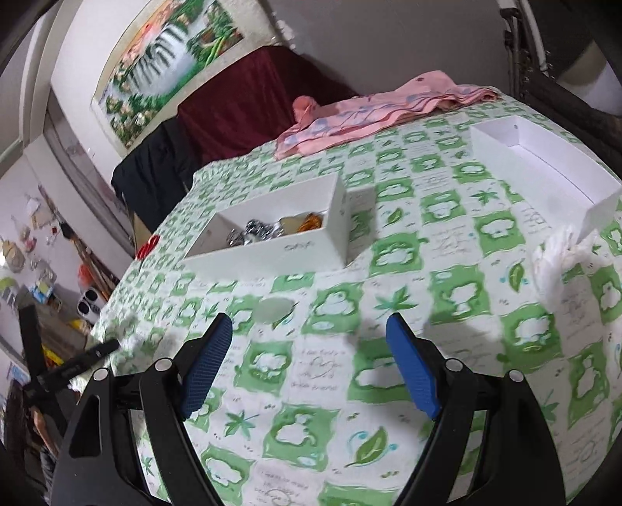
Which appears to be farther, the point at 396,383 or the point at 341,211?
the point at 341,211

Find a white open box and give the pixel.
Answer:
[272,230]

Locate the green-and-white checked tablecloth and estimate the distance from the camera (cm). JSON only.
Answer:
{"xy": [389, 370], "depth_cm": 12.6}

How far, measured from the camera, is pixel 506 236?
0.142 meters

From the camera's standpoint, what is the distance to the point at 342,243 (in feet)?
0.677

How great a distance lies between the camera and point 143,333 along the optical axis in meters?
0.267

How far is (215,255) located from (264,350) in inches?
4.31

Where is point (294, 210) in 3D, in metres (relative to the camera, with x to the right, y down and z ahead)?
(-0.017, -0.053, 0.282)

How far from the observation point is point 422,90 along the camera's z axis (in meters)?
0.480

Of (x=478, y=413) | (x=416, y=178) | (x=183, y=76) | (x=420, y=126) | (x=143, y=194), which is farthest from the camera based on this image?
(x=143, y=194)

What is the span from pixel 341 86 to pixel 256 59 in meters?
0.303

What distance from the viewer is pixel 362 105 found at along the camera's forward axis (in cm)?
58.5

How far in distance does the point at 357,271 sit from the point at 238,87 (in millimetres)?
652

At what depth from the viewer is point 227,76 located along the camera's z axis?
521mm

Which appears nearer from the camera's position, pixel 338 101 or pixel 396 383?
pixel 396 383

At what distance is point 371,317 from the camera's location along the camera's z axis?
0.516 feet

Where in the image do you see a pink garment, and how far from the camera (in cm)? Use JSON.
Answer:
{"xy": [373, 113], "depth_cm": 40.8}

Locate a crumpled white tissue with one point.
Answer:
(560,257)

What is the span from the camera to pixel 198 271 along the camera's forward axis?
263 millimetres

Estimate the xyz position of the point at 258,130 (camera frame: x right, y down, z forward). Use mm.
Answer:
(-149, -369, 629)

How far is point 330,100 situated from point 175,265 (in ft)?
2.195
